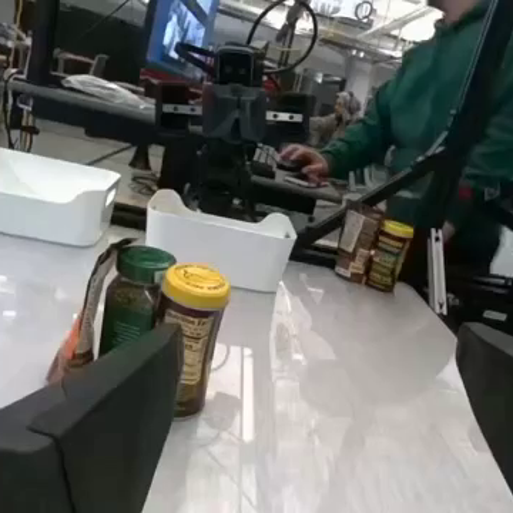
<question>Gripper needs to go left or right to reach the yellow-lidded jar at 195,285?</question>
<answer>left</answer>
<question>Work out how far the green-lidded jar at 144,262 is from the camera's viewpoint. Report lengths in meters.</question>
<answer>~0.342 m</answer>
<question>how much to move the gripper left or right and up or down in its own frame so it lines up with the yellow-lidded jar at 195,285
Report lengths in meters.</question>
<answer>0.069 m to the left; 0.069 m down</answer>
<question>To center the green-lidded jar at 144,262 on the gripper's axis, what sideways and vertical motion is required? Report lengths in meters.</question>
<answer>0.112 m to the left; 0.063 m down</answer>
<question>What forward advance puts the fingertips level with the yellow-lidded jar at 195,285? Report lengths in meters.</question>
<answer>~0.197 m</answer>
